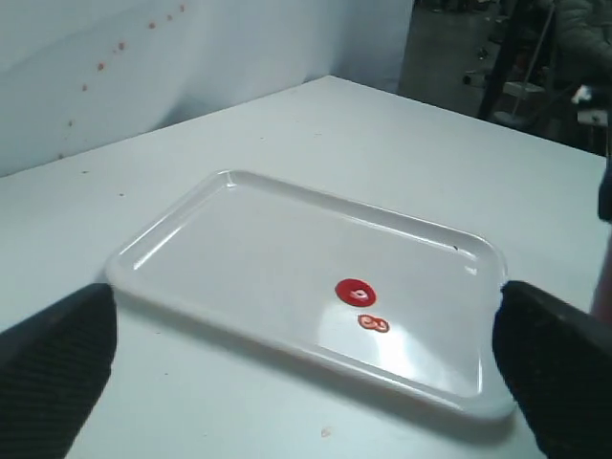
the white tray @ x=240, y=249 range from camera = 37.9 centimeters.
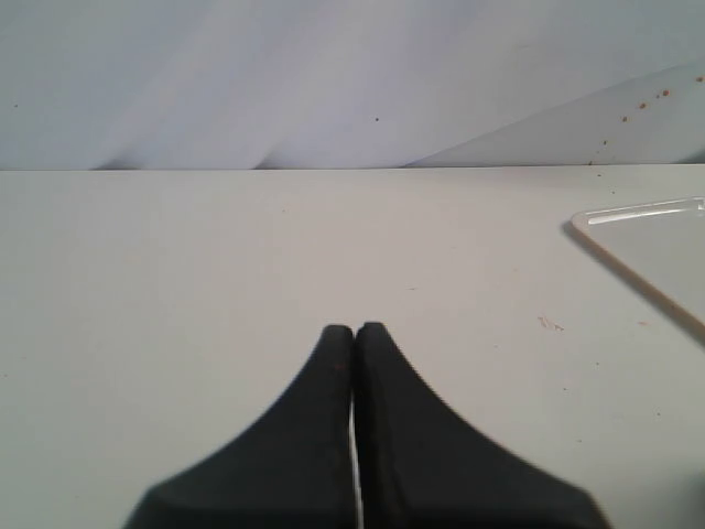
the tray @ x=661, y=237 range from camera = 56.0 centimeters.
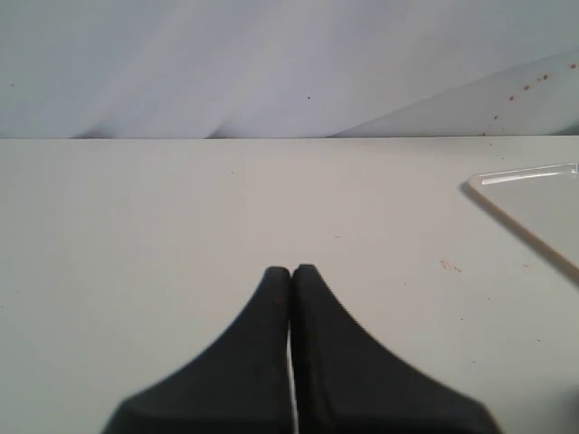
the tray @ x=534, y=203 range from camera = 54.4 centimeters.
